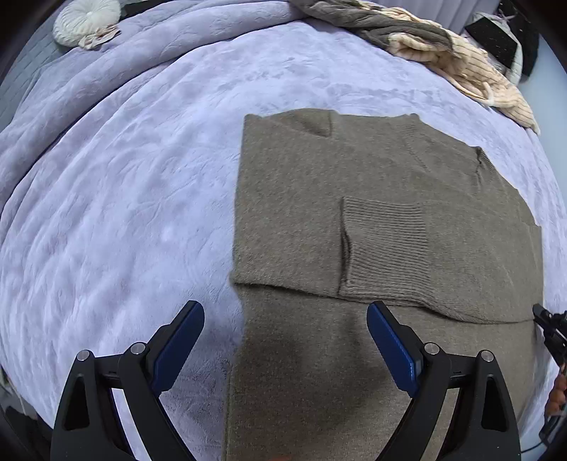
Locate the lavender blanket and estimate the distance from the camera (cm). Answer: (124,212), 15.9 centimeters
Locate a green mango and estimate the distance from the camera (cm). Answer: Not in frame
